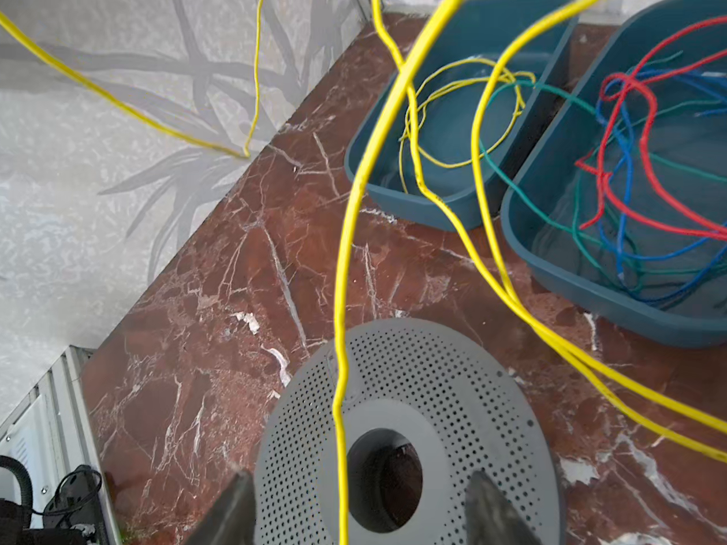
1. Checking alignment with the grey spool located at <432, 396>: does the arm go left or right?
right
2. In the direction the gripper is pointing, how far off is the grey spool located at <432, 396>? [cm] Leave out the unit.
12.7
